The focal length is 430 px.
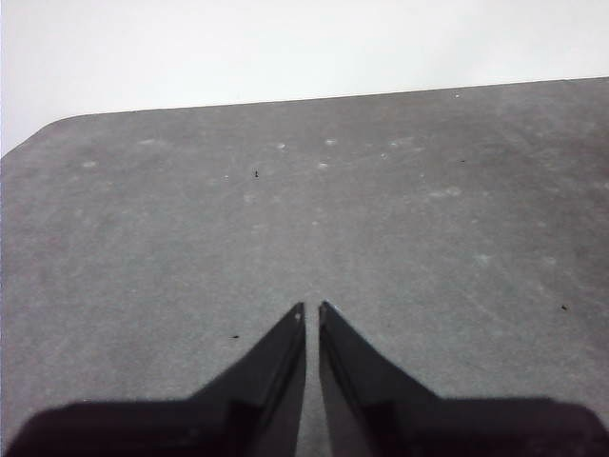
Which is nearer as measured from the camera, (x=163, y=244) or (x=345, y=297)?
(x=345, y=297)

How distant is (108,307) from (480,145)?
43.6cm

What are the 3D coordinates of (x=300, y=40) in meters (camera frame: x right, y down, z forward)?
(-0.018, -0.290, 0.667)

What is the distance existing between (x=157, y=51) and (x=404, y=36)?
14.98 inches

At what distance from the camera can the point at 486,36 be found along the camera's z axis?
0.68 meters

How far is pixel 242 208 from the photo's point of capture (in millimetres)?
426

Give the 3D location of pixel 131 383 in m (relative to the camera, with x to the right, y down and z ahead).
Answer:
(-0.107, 0.092, 0.259)

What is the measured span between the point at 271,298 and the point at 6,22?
2.054ft

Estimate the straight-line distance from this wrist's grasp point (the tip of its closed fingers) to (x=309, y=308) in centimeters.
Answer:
17.2

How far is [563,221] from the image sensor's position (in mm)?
375

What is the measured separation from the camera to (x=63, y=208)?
0.45 meters

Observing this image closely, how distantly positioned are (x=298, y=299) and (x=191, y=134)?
38.4 centimetres

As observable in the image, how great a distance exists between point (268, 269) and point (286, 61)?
450 millimetres

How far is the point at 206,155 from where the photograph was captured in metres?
0.54

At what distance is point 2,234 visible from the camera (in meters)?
0.41

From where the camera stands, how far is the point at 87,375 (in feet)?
0.87

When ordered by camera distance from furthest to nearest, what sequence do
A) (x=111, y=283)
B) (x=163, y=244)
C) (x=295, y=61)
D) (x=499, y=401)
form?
(x=295, y=61) > (x=163, y=244) > (x=111, y=283) > (x=499, y=401)

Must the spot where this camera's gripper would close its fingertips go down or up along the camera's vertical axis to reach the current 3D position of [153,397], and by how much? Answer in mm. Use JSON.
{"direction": "down", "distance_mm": 70}

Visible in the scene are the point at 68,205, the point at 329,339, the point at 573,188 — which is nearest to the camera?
the point at 329,339

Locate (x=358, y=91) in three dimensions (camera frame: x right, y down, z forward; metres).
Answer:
(0.077, -0.227, 0.715)

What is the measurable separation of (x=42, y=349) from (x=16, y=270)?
111mm

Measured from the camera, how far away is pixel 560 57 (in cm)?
70.6

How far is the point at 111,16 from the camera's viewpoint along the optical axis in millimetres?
632

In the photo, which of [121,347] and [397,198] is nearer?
[121,347]

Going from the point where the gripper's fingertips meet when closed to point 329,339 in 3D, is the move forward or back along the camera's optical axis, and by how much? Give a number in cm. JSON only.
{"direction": "back", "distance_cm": 2.9}

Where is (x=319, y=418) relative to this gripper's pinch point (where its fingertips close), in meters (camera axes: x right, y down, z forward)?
(0.004, 0.075, 0.100)
